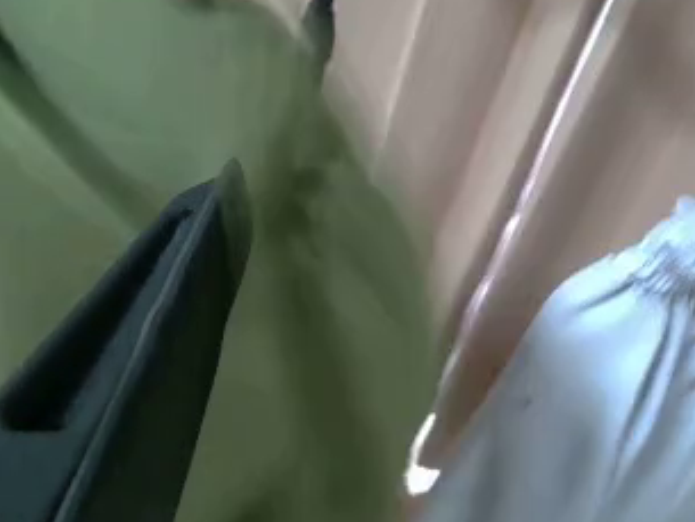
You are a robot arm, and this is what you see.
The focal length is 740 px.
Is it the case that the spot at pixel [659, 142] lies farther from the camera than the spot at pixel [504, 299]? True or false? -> False.
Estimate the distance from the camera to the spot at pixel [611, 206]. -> About 29.7 inches.
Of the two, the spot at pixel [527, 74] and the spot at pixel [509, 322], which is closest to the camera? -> The spot at pixel [527, 74].
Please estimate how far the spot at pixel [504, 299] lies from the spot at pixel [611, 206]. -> About 8.5 inches.
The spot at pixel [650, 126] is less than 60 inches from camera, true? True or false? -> True.
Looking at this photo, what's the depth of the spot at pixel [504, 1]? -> About 28.5 inches.
